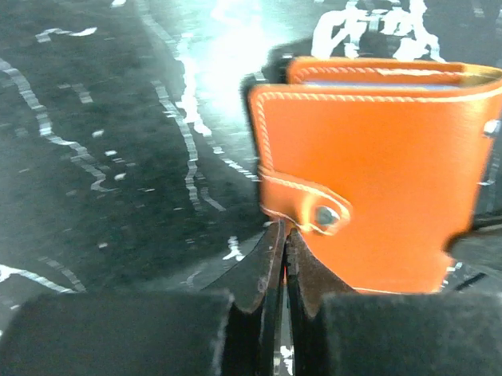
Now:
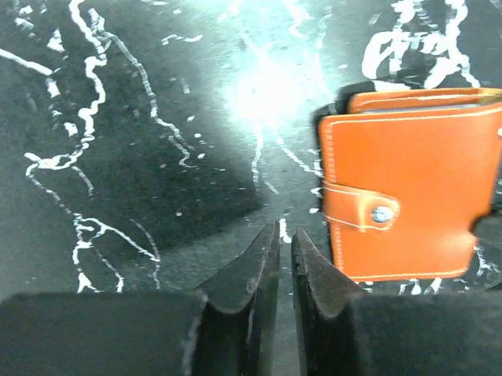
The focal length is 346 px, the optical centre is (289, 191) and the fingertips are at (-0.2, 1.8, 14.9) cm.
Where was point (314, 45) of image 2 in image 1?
[248, 32]
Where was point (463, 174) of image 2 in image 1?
[438, 174]
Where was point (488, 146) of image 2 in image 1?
[473, 143]
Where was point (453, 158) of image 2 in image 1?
[426, 155]
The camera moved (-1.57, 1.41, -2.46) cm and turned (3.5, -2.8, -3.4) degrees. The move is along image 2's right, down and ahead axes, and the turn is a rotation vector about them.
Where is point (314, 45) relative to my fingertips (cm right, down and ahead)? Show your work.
Match in image 1: (248, 32)
Lens distortion: small
Corrected for the turn = (248, 32) rotated by (-3.5, 2.8, 3.4) degrees = (274, 56)
Disparity in x = 274 - 314 = -40 px
Pixels from centre = 274 - 289 = -15 px
Depth = (focal length × move right - pixels from centre × move ahead) / disparity = (346 × (-1.57) - (-15) × (-2.46)) / (-40) = (-543.22 - 36.9) / (-40) = -580.12 / (-40) = 14.5 cm
Right of the camera = (x - centre x) × depth / focal length = (314 - 289) × 14.5 / 346 = 1.0 cm
Down from the camera = (y - centre y) × depth / focal length = (45 - 191) × 14.5 / 346 = -6.1 cm
From the fingertips = (right, down, depth) - fingertips = (1.0, -6.1, 14.5) - (-0.2, 1.8, 14.9) = (1.2, -7.9, -0.4) cm
If I closed now, would that point be between the fingertips? no
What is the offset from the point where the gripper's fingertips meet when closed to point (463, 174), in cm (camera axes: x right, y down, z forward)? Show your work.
Match in image 1: (438, 174)
Lens distortion: small
Corrected for the turn = (438, 174) rotated by (-3.5, 2.8, 3.4) degrees = (459, 205)
Disparity in y = 205 - 174 = 31 px
Pixels from centre = 205 - 191 = 14 px
Depth = (focal length × move down - pixels from centre × move ahead) / disparity = (346 × 1.41 - 14 × (-2.46)) / 31 = (487.86 - (-34.44)) / 31 = 522.3 / 31 = 16.8 cm
Right of the camera = (x - centre x) × depth / focal length = (463 - 289) × 16.8 / 346 = 8.4 cm
Down from the camera = (y - centre y) × depth / focal length = (174 - 191) × 16.8 / 346 = -0.8 cm
From the fingertips = (right, down, depth) - fingertips = (8.4, -0.8, 16.8) - (-0.2, 1.8, 14.9) = (8.6, -2.6, 1.9) cm
If I closed now, would that point be between the fingertips? no
